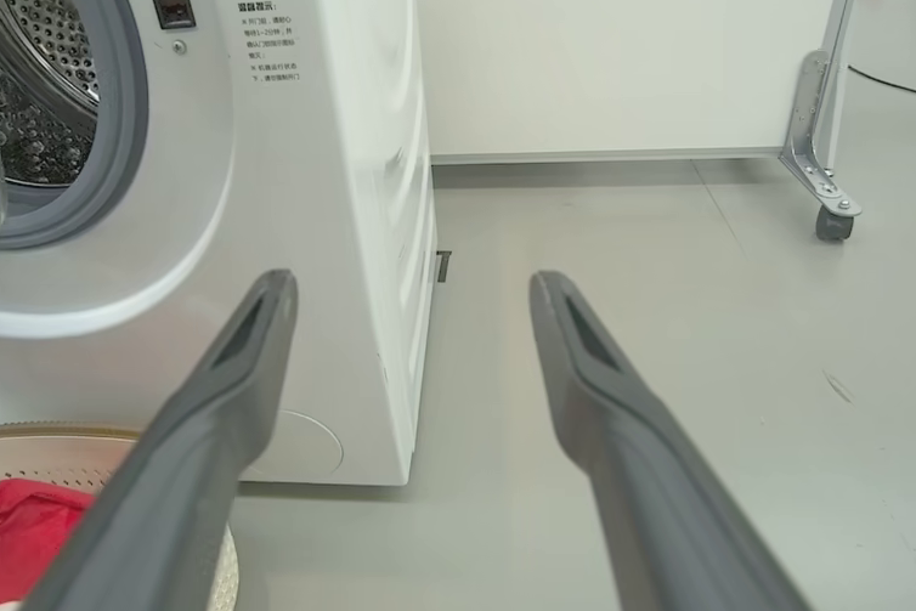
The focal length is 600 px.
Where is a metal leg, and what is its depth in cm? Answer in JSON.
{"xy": [835, 218], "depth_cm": 79.1}
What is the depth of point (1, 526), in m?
0.407
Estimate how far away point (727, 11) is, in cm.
79.5
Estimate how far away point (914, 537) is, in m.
0.476
